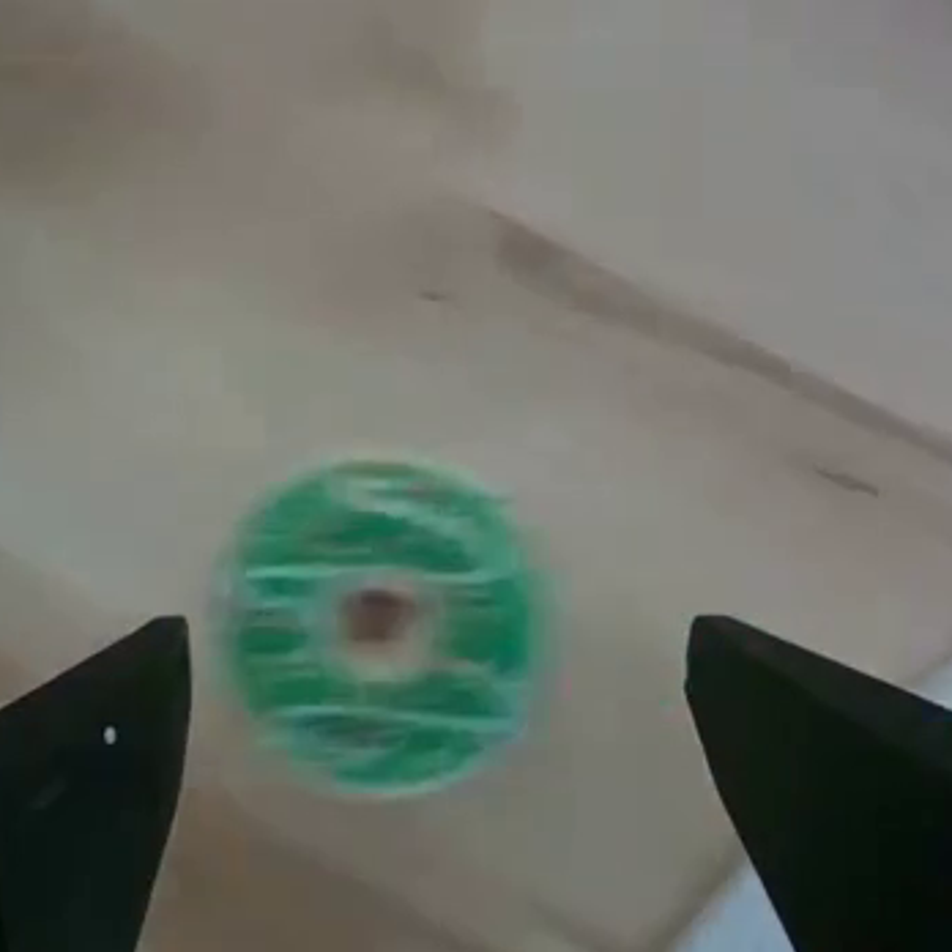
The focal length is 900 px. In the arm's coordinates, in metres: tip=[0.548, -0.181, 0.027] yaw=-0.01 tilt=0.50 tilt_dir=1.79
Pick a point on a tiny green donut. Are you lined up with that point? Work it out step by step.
Tiny green donut: pixel (381, 627)
Spot straight below the gripper: (448, 639)
Error right in the image ≈ -0.010 m
Error up in the image ≈ 0.002 m
Image right, in the arm's axes = (cos(yaw), sin(yaw)) = (cos(-0.01), sin(-0.01)) = (1.000, -0.010)
Image up, in the arm's axes = (-sin(yaw), cos(yaw)) = (0.010, 1.000)
Move = error right · image right + error up · image up = -0.010 · (1.000, -0.010) + 0.002 · (0.010, 1.000) = (-0.010, 0.002) m
Goal = tip + move = (0.548, -0.181) + (-0.010, 0.002) = (0.538, -0.179) m
Length of the move = √((-0.010)² + 0.002²) = 0.010 m
Lined up (within 0.02 m)? 0.010 < 0.02, so yes
